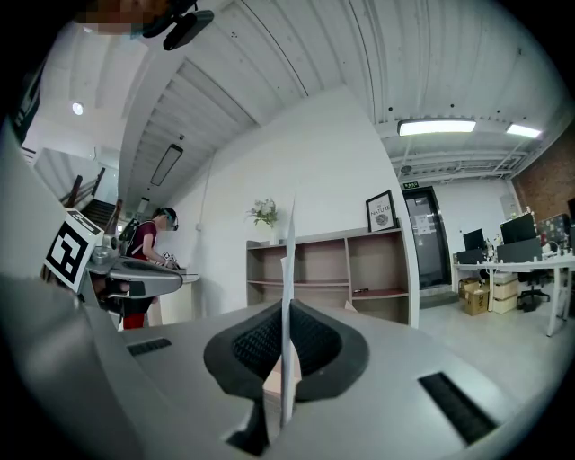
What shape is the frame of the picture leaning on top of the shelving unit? Rectangular
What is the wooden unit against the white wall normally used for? Storing or displaying things
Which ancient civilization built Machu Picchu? The Inca
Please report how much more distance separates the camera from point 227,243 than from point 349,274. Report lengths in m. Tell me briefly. Estimated 0.654 m.
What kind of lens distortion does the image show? Strong fisheye distortion with dark corners
